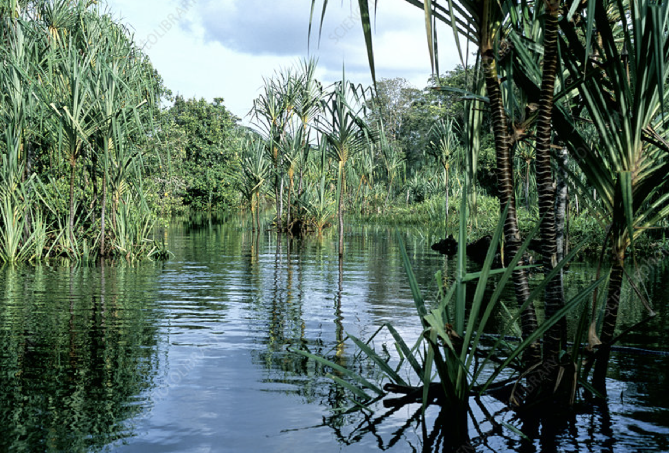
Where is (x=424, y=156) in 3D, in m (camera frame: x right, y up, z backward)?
(6.58, 5.12, -46.38)

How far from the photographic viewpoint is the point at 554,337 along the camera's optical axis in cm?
384

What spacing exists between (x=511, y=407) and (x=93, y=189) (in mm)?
10386

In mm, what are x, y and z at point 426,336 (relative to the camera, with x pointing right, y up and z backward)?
(490, -584, -3357)

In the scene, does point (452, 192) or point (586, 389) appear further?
point (452, 192)

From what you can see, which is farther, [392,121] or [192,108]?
[392,121]

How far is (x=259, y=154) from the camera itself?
21.4 meters

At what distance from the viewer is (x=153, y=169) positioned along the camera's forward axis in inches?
645

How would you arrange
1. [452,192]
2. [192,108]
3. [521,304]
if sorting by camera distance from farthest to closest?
[192,108]
[452,192]
[521,304]

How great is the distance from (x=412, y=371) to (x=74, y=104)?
8.04m

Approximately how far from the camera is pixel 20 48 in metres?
11.1

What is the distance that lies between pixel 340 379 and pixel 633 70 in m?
2.47

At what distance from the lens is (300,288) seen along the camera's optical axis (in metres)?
9.87

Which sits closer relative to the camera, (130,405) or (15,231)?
(130,405)

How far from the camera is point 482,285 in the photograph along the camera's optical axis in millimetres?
3240

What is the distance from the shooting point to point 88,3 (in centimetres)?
1347

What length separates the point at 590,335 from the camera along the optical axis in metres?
4.00

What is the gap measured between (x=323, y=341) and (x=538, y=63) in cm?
319

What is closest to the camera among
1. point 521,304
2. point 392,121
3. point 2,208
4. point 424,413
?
point 424,413

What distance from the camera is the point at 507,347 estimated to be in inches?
210

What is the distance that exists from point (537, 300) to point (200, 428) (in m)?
6.03

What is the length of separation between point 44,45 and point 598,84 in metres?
11.3

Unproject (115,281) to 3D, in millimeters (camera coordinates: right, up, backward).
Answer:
(-3435, -858, -9922)
